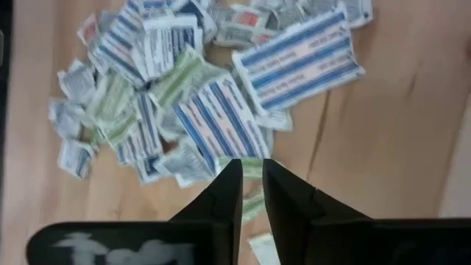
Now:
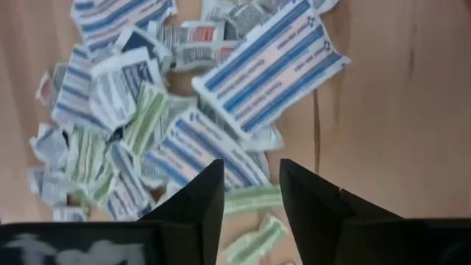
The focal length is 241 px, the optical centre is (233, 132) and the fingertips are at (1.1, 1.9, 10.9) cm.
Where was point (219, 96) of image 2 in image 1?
[251, 73]
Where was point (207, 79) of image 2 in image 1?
[244, 56]
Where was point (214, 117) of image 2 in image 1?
[241, 89]
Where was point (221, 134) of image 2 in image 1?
[244, 104]
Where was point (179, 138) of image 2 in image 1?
[208, 98]
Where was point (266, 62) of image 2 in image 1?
[296, 55]
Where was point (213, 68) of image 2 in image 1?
[250, 49]
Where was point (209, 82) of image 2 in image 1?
[245, 59]
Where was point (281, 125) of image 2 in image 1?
[294, 111]
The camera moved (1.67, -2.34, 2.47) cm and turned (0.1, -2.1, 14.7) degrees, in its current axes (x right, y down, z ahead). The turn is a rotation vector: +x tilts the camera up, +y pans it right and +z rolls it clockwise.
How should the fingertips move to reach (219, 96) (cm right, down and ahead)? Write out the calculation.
In image 1: (251, 73)
Lens distortion: small
Without the rotation = (251, 73) rotated by (-0.1, 2.1, -14.7) degrees = (244, 70)
Disparity in y = 70 - 96 = -26 px
Pixels from centre = 70 - 132 = -62 px
Depth = (focal length * move down - pixels from centre * move ahead) / disparity = (241 * (-2.34) - (-62) * 2.47) / (-26) = (-563.94 - (-153.14)) / (-26) = -410.8 / (-26) = 15.8 cm
Right of the camera = (x - centre x) * depth / focal length = (219 - 233) * 15.8 / 241 = -0.9 cm
Down from the camera = (y - centre y) * depth / focal length = (96 - 132) * 15.8 / 241 = -2.4 cm
From the fingertips = (right, down, depth) - fingertips = (-0.9, -2.4, 15.8) - (1.1, 1.9, 10.9) = (-2.0, -4.3, 4.9) cm
Between the fingers? no
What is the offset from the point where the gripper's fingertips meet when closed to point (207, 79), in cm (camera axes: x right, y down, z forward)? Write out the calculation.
In image 1: (244, 56)
Lens distortion: small
Without the rotation = (244, 56) rotated by (-0.1, 2.1, -14.7) degrees = (233, 55)
Disparity in x = 233 - 207 = 26 px
Pixels from centre = 233 - 233 = 0 px
Depth = (focal length * move right - pixels from centre * move ahead) / disparity = (241 * 1.67 - 0 * 2.47) / 26 = (402.47 - 0) / 26 = 402.47 / 26 = 15.5 cm
Right of the camera = (x - centre x) * depth / focal length = (207 - 233) * 15.5 / 241 = -1.7 cm
Down from the camera = (y - centre y) * depth / focal length = (79 - 132) * 15.5 / 241 = -3.4 cm
From the fingertips = (right, down, depth) - fingertips = (-1.7, -3.4, 15.5) - (1.1, 1.9, 10.9) = (-2.8, -5.3, 4.6) cm
Between the fingers? no
